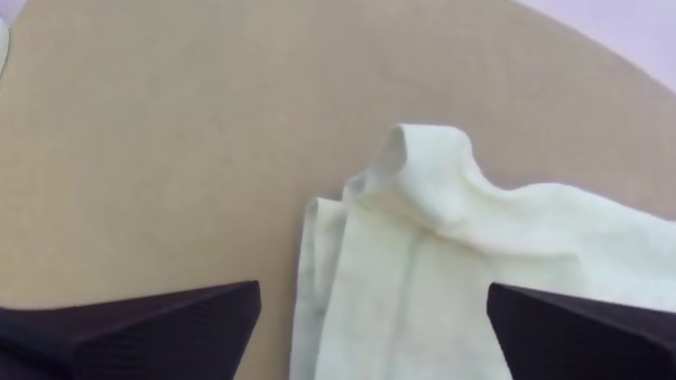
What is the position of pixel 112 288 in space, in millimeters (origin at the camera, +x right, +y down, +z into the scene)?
(-118, 50, 172)

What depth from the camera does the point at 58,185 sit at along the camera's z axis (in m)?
0.178

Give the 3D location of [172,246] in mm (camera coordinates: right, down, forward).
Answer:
(-86, 28, 186)

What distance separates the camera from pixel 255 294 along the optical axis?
10.6cm

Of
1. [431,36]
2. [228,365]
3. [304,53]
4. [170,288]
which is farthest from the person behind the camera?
[431,36]

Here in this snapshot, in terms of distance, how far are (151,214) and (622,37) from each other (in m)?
0.643

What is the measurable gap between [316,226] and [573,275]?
16.9cm

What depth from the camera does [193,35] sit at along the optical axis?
0.223 metres

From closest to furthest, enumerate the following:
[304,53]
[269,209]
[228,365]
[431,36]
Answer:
[228,365] < [269,209] < [304,53] < [431,36]

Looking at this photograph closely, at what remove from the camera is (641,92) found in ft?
1.130

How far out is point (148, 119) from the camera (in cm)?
20.1

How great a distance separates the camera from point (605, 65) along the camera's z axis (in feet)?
1.095

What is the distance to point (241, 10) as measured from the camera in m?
0.237

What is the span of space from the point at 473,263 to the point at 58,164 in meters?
0.243

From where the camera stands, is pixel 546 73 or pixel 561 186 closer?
pixel 561 186

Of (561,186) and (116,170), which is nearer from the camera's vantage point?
(116,170)

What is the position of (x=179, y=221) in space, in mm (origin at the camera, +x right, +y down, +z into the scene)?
(-83, 16, 191)

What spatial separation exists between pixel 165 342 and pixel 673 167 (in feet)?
1.627

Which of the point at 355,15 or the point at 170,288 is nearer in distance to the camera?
the point at 170,288

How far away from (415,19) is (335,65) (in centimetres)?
8.4

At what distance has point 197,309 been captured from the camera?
0.076 meters

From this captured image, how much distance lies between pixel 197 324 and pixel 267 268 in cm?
12.0

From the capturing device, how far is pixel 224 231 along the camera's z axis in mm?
195
